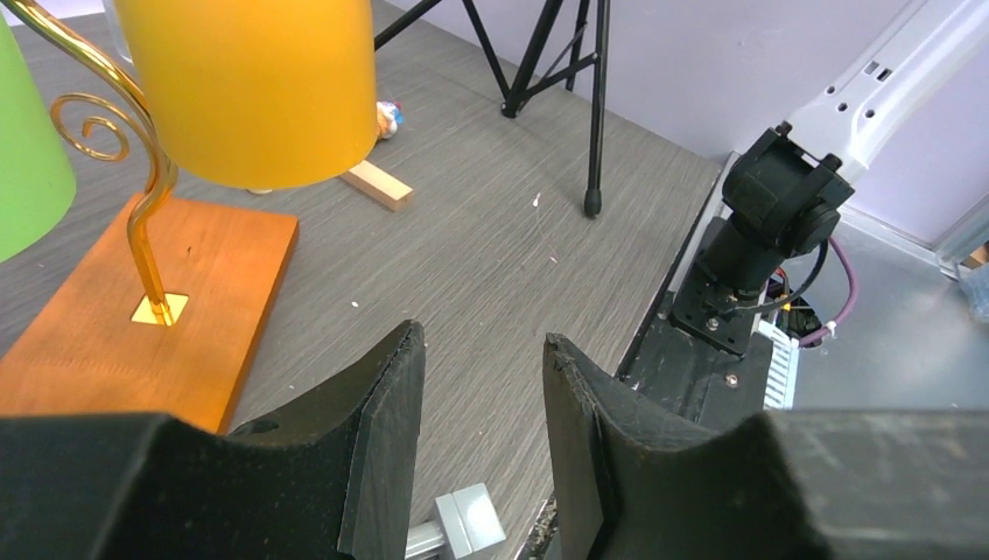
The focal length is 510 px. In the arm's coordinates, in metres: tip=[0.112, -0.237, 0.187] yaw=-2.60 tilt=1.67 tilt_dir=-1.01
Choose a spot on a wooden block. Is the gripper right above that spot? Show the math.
Wooden block: pixel (91, 362)
Where the gripper would land: (412, 549)
Gap right in the image ≈ -0.194 m
Gap up in the image ≈ 0.077 m
Image right, in the arm's axes = (cos(yaw), sin(yaw)) = (cos(-2.60), sin(-2.60)) = (-0.857, -0.516)
Image up, in the arm's axes = (-sin(yaw), cos(yaw)) = (0.516, -0.857)
Move = gap right × image right + gap up × image up = -0.194 × (-0.857, -0.516) + 0.077 × (0.516, -0.857) = (0.206, 0.034) m
Goal = tip + move = (0.112, -0.237) + (0.206, 0.034) = (0.318, -0.203) m
Distance to move = √(0.206² + 0.034²) = 0.209 m
Lined up (within 0.02 m)? 0.209 ≥ 0.02, so no
